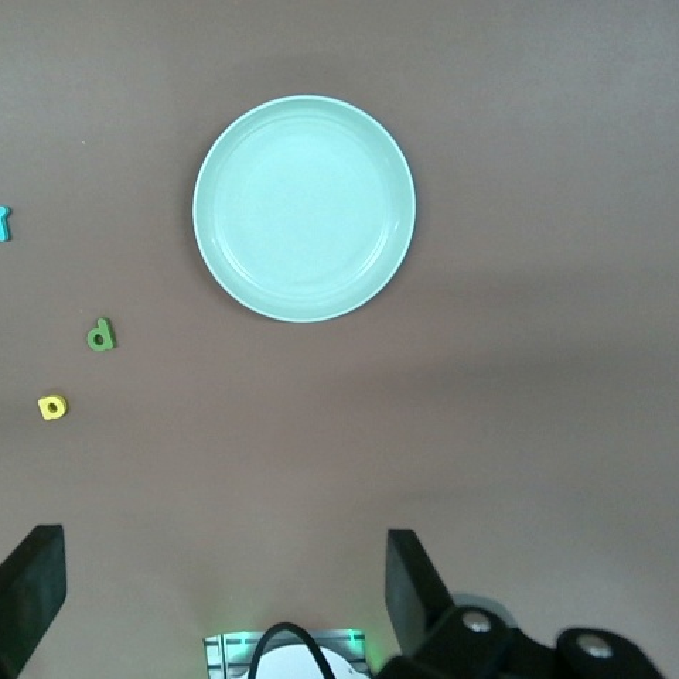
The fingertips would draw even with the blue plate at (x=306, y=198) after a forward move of 36 centimetres.
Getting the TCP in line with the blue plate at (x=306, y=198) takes 5 centimetres right and 15 centimetres up.
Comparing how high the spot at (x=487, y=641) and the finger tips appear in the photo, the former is lower.
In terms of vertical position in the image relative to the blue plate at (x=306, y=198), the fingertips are further down.
